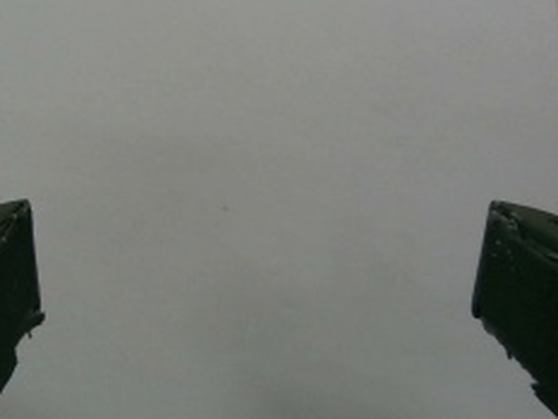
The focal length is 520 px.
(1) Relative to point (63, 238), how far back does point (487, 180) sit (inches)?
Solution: around 1.4 inches
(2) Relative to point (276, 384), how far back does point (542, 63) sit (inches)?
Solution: around 3.4 inches
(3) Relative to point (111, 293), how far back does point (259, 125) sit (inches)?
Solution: around 1.7 inches
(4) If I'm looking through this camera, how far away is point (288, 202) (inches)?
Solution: around 7.0 inches
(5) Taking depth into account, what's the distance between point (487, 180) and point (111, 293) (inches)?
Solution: around 5.3 inches
